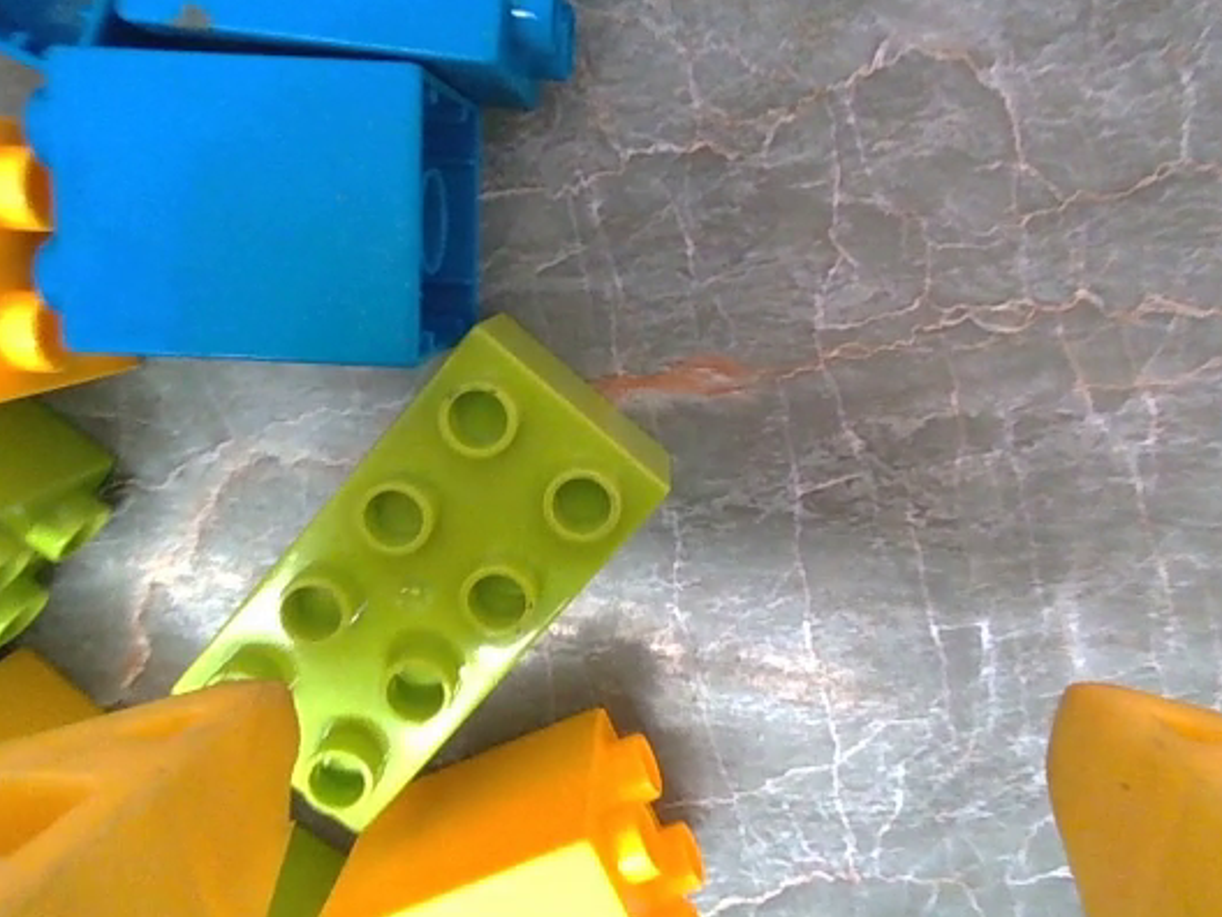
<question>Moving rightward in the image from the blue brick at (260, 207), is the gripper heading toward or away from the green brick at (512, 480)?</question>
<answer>toward</answer>
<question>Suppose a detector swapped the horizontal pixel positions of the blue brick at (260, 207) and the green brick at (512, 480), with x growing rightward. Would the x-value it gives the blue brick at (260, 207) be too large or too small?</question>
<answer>too large</answer>
